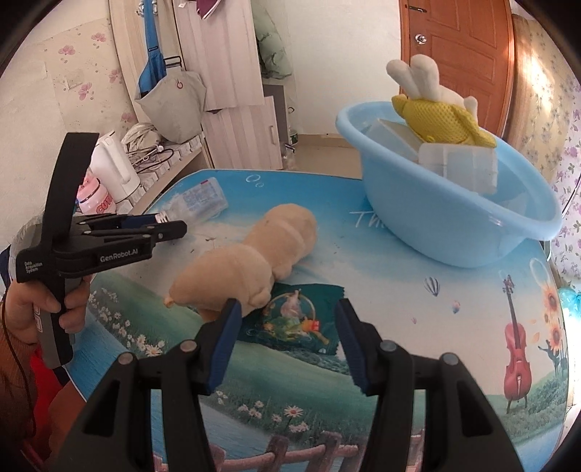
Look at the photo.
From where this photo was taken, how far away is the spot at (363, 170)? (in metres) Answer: Approximately 0.193 m.
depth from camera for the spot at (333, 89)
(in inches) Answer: Approximately 46.0 in.
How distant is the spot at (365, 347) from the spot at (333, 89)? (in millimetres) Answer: Approximately 1539 mm.
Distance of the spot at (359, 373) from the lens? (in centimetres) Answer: Approximately 6.5 cm.
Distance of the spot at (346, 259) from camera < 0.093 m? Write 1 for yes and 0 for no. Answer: 0
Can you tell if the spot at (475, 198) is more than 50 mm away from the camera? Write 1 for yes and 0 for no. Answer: 1
